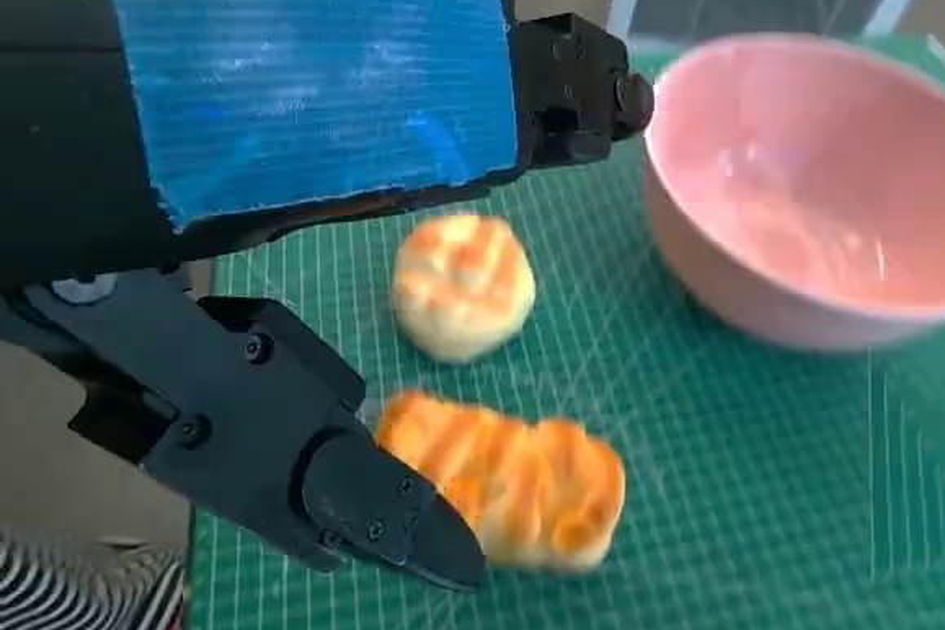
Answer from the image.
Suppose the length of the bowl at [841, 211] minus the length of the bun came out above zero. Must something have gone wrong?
no

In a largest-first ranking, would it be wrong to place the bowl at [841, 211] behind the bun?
yes

